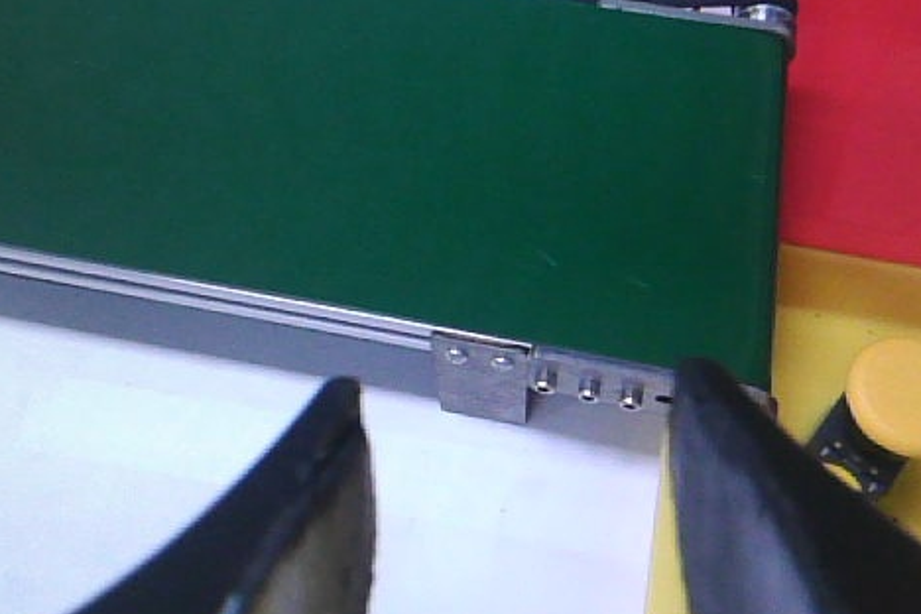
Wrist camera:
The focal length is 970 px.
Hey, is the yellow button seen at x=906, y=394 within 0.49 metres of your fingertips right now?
yep
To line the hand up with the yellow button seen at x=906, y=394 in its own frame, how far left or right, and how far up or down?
right: 0.118 metres, down: 0.097 metres
